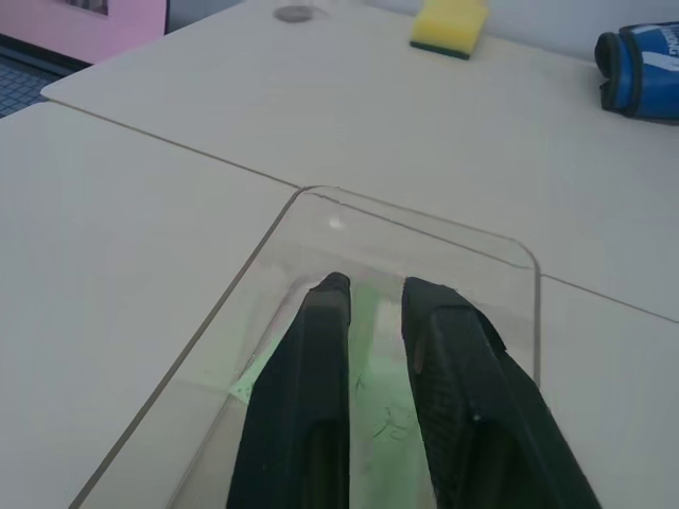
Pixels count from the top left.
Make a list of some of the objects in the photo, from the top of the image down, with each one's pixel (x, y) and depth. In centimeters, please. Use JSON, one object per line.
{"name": "yellow sponge", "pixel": [450, 28], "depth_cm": 47.1}
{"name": "blue rolled pouch", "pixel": [639, 64], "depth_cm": 40.8}

